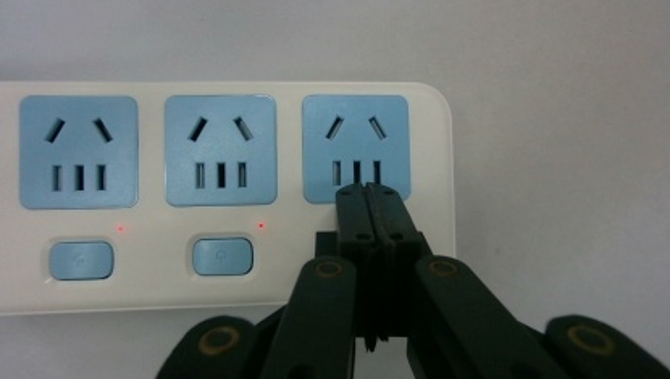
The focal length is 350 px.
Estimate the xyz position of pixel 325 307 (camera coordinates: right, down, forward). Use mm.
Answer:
(-2, 20, 61)

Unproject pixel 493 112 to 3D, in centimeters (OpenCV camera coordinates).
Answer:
(6.7, -3.3, 14.7)

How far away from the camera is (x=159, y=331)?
0.13 m

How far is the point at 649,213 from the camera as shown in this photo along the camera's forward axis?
5.89 inches

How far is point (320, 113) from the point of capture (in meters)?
0.11

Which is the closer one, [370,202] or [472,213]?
[370,202]

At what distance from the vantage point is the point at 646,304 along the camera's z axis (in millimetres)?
148

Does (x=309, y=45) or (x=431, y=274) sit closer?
(x=431, y=274)

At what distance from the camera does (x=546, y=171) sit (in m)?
0.15

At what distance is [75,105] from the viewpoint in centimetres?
10.6

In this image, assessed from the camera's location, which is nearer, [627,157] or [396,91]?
[396,91]

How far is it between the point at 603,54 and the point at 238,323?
0.598ft

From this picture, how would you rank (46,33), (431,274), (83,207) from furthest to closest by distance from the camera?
(46,33), (83,207), (431,274)

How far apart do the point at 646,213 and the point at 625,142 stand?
0.105 feet

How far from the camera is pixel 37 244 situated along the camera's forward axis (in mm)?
104

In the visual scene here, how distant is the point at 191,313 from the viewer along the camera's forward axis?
135 millimetres

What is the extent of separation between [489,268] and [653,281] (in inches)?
2.86

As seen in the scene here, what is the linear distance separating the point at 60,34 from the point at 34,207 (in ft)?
0.24

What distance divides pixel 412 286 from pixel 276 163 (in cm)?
5.7

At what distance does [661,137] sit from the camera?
152 millimetres

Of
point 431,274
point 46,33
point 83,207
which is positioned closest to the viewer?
point 431,274

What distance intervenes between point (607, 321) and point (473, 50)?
0.13 m

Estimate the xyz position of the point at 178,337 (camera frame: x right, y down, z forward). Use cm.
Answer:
(-6.0, 5.7, 13.4)
